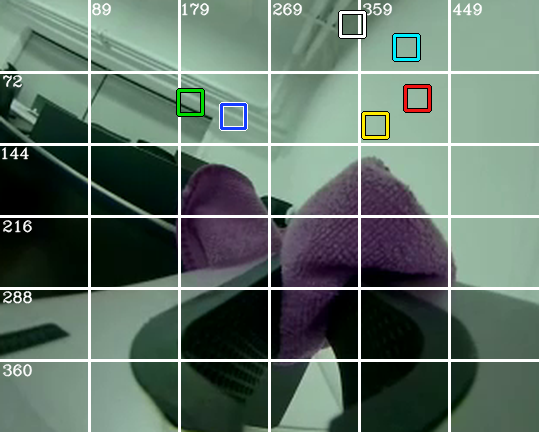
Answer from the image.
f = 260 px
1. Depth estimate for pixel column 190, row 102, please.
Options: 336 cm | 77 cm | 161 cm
336 cm
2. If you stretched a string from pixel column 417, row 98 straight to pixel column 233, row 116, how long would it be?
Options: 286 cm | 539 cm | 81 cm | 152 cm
286 cm
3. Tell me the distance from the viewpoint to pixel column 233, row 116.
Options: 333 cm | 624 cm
333 cm
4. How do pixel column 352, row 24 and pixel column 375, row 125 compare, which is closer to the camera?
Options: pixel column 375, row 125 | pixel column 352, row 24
pixel column 375, row 125
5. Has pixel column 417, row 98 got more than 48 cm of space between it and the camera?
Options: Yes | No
Yes
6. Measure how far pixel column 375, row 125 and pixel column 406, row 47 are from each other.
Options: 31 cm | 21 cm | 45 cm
45 cm
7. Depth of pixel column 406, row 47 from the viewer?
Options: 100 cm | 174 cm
100 cm
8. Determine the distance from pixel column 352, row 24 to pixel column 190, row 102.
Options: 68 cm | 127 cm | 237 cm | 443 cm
237 cm
